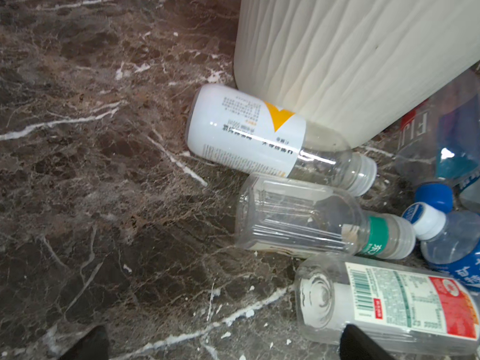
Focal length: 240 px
If the photo were mistakenly rotated 180 degrees and then flipped top-to-bottom, which side of centre would the white bottle at (410, 307) be on, right or left?
a: right
b: left
Answer: b
If the gripper were lined up over the white bottle at (410, 307) but meant to reach the white-labelled bottle at (253, 137), which way should it shift in the image, left or right?
a: left
b: right
Answer: a
If you numbered the white-labelled bottle at (253, 137) and the blue-labelled bottle at (439, 154) from left to right, which would get number 1: the blue-labelled bottle at (439, 154) or the white-labelled bottle at (253, 137)?
a: the white-labelled bottle
b: the blue-labelled bottle
Answer: a
Hooking the blue-labelled bottle at (439, 154) and towing it leftward across the picture would take it which way, away from the centre or toward the centre?
a: toward the centre
b: away from the centre
Answer: a
